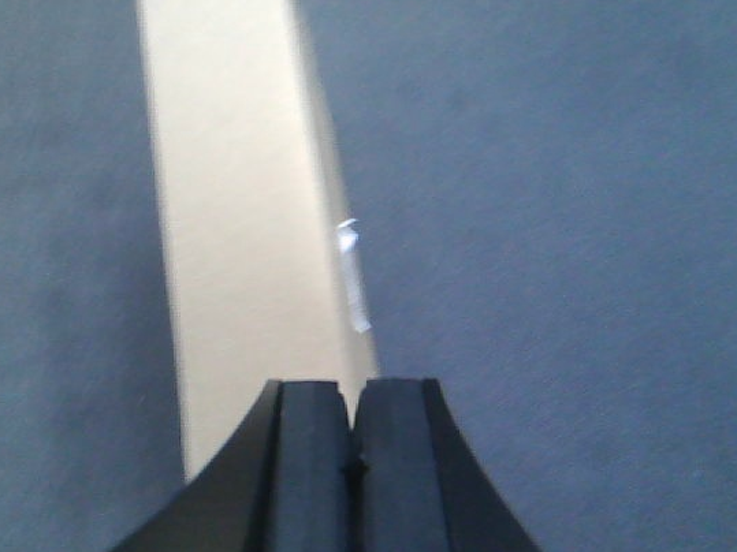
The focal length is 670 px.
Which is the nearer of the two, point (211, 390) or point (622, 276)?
point (211, 390)

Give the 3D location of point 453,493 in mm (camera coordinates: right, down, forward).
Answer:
(10, 27, 85)

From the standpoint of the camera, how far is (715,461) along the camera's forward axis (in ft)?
1.166

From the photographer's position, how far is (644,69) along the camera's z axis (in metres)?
0.403

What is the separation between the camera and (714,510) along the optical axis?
0.351 metres

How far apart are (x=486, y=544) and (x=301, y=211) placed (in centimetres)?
14.9

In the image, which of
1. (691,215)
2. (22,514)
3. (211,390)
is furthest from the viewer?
(691,215)

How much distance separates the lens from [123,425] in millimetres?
356

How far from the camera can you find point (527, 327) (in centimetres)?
36.9

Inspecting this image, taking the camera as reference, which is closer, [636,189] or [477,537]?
[477,537]

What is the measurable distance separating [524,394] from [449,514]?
0.955 ft

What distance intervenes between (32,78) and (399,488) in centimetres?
40.4

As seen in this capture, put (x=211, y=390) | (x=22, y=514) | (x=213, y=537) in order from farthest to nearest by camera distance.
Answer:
(x=22, y=514) > (x=211, y=390) > (x=213, y=537)

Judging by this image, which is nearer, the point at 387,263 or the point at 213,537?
the point at 213,537

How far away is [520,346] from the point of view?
0.367 metres

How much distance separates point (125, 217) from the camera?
0.379 meters

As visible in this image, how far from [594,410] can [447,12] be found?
0.810 ft

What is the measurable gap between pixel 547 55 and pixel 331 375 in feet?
0.968

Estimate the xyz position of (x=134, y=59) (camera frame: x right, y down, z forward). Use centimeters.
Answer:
(-14.3, -13.2, 39.9)

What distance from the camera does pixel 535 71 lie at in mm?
402

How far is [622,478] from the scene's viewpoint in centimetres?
35.3

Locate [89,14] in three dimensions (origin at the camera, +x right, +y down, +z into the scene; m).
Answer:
(-0.174, -0.164, 0.407)

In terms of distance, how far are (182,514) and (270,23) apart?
18.9cm
